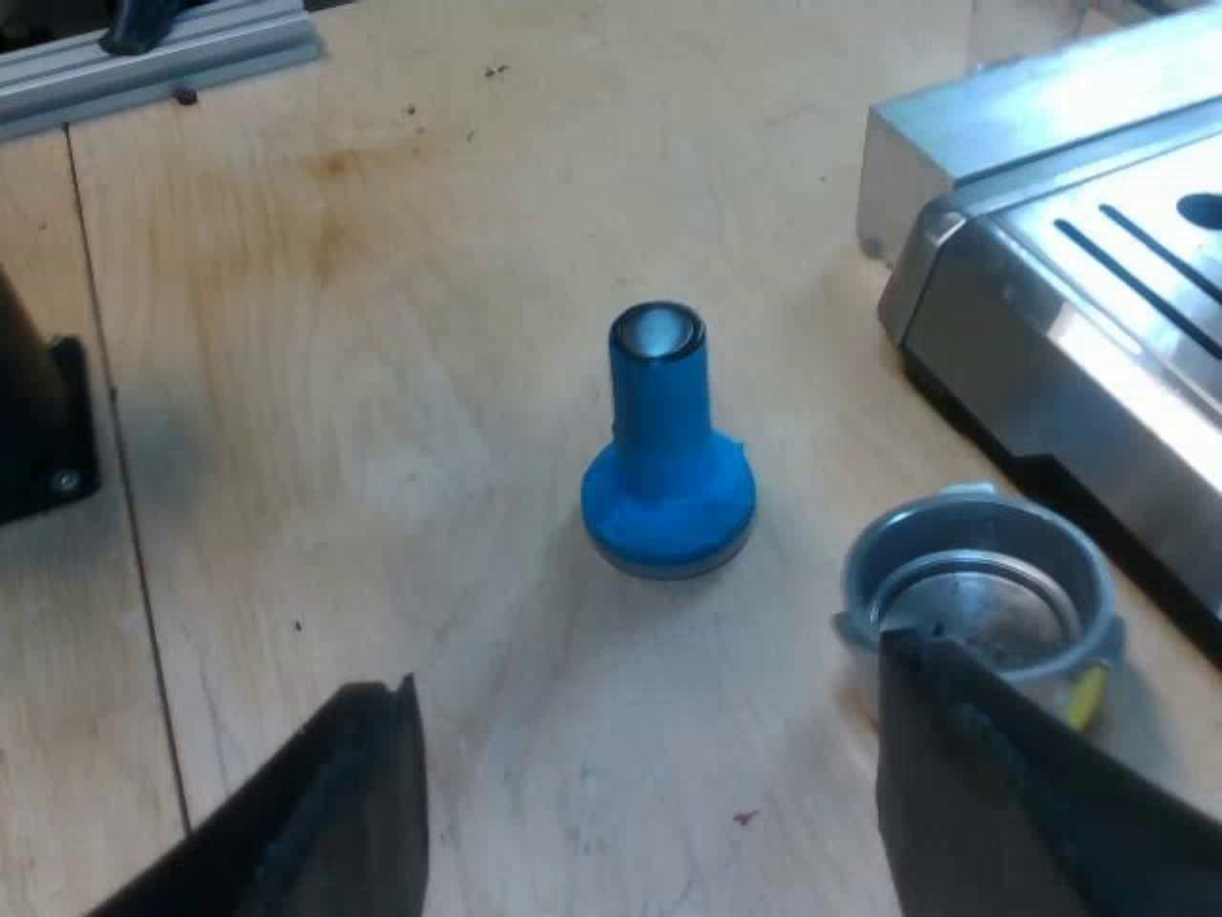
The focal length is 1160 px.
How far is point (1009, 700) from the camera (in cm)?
9.7
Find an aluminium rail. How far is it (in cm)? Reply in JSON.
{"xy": [155, 58], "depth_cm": 52.4}
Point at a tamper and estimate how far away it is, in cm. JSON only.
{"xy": [663, 449], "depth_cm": 30.6}
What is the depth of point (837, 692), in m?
0.299
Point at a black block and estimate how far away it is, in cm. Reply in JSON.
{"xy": [39, 421], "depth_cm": 36.1}
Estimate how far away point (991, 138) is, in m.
0.374
